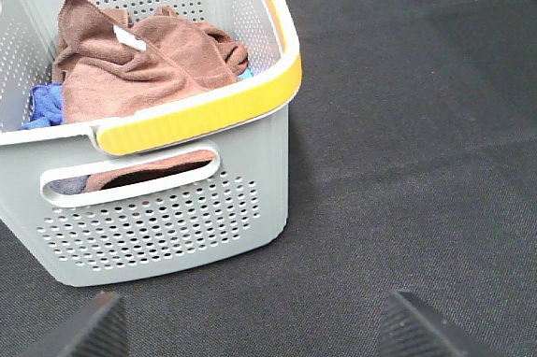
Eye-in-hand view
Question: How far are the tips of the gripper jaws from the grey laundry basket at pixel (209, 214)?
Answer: About 25.2 centimetres

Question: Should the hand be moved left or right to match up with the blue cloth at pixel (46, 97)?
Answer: Left

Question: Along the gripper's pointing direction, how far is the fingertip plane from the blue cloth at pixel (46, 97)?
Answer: About 39.3 centimetres

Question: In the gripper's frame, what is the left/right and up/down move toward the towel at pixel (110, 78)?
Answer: Left 14.1 centimetres, then up 2.3 centimetres

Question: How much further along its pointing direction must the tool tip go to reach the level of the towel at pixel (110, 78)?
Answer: About 39.9 centimetres

